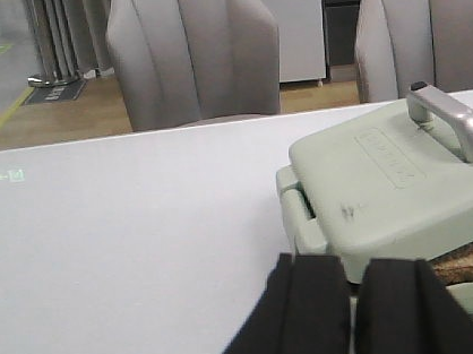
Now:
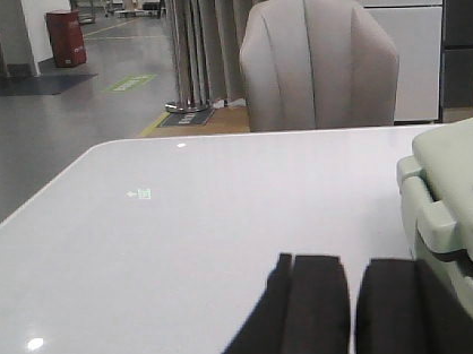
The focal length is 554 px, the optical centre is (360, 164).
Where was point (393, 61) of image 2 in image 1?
[272, 32]
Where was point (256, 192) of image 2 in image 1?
[139, 205]
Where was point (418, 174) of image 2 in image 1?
[295, 187]
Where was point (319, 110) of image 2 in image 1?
[201, 87]
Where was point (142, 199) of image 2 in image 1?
[16, 225]
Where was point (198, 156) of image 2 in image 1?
[73, 167]
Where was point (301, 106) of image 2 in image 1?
[181, 85]
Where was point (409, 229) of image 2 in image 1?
[290, 239]
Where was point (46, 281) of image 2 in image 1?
out of view
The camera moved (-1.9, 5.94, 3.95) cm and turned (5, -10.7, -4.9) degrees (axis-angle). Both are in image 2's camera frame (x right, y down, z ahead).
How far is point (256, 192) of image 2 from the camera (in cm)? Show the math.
In image 1: (139, 205)
Lens distortion: small
With the camera's turn undone = (139, 205) rotated by (-5, 10.7, 4.9) degrees = (246, 237)
Parallax in y = 237 - 192 = 45 px
Pixels from centre = 237 - 164 = 73 px
Depth = (focal length × move down - pixels from centre × move ahead) / parallax = (554 × 5.94 - 73 × 3.95) / 45 = (3290.76 - 288.35) / 45 = 3002.41 / 45 = 66.7 cm
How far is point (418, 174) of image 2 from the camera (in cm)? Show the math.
In image 1: (295, 187)
Lens distortion: small
With the camera's turn undone = (295, 187) rotated by (-5, 10.7, 4.9) degrees = (395, 234)
Parallax in y = 234 - 174 = 60 px
Pixels from centre = 234 - 164 = 70 px
Depth = (focal length × move down - pixels from centre × move ahead) / parallax = (554 × 5.94 - 70 × 3.95) / 60 = (3290.76 - 276.5) / 60 = 3014.26 / 60 = 50.2 cm
